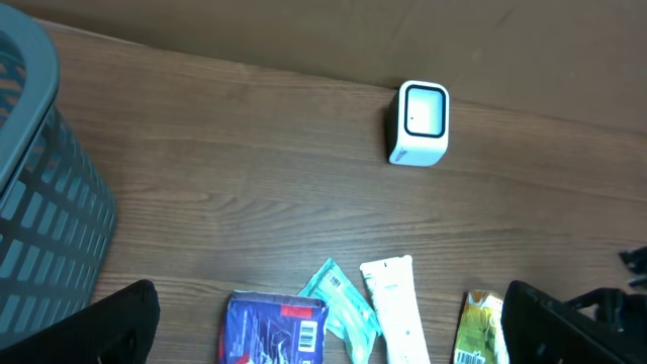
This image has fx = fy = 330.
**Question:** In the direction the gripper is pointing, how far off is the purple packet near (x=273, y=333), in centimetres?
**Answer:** It's 19 centimetres.

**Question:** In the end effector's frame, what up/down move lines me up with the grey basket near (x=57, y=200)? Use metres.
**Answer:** The up/down move of the end effector in its own frame that lines it up with the grey basket near (x=57, y=200) is 0.06 metres down.

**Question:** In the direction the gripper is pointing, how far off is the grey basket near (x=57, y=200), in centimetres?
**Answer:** It's 17 centimetres.

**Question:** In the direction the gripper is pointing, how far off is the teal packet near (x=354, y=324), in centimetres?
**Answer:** It's 24 centimetres.

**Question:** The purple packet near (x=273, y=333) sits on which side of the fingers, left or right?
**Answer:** Hmm, left.

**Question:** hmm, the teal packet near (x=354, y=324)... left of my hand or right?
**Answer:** Confirmed: right.

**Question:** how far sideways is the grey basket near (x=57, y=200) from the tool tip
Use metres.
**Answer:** Approximately 0.23 metres to the left.

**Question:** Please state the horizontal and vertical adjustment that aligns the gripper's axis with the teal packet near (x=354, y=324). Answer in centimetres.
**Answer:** Move the gripper 4 centimetres to the right and 29 centimetres down.

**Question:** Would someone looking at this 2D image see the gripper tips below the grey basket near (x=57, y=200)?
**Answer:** Yes.

